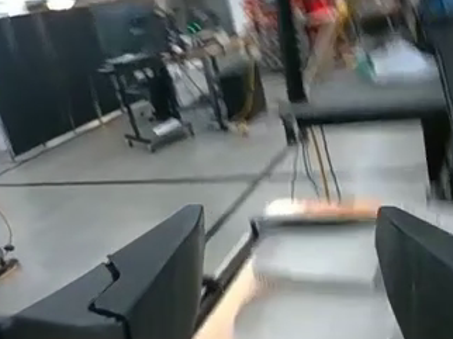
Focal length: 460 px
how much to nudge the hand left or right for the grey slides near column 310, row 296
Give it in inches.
The lateral shift required before the jaws line up with the grey slides near column 310, row 296 is 1.6 inches to the right.
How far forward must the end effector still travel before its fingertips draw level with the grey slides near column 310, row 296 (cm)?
The approach depth from the fingertips to the grey slides near column 310, row 296 is about 22.5 centimetres.
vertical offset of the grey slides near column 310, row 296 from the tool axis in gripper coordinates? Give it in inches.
The up/down offset of the grey slides near column 310, row 296 from the tool axis, in the gripper's frame, is 7.8 inches down.
